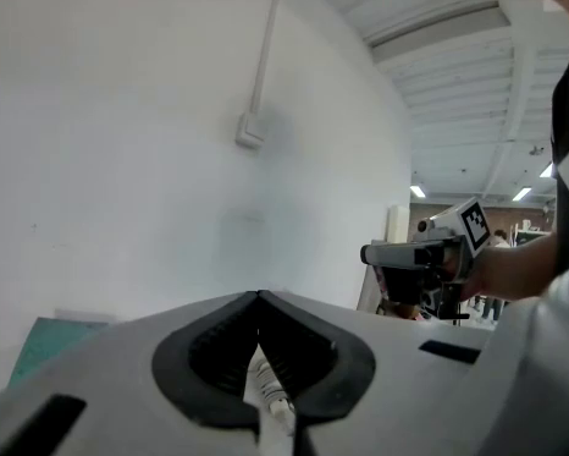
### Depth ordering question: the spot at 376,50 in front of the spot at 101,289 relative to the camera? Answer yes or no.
No

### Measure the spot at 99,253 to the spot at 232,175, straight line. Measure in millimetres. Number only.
419

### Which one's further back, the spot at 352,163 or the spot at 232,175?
spot at 352,163

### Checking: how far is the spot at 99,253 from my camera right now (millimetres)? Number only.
313

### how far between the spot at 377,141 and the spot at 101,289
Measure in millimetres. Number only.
1582

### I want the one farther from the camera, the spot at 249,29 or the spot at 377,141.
spot at 377,141

